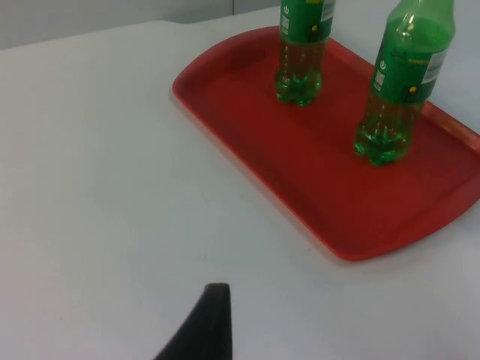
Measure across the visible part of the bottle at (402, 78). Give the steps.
Real size ≈ 5.9 cm
Opposite edges: (374, 71), (432, 87)
Apparent size = √((432 - 374)² + (87 - 71)²) = 60 px
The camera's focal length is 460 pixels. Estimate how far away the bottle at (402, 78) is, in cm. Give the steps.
Distance from the camera = focal length × real size / apparent size = 460 × 5.9 / 60 = 45.2 cm
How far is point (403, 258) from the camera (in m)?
0.459
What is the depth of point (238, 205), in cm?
49.8
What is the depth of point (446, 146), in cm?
56.3
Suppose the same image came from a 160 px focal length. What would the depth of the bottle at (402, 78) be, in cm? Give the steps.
Distance from the camera = focal length × real size / apparent size = 160 × 5.9 / 60 = 15.7 cm
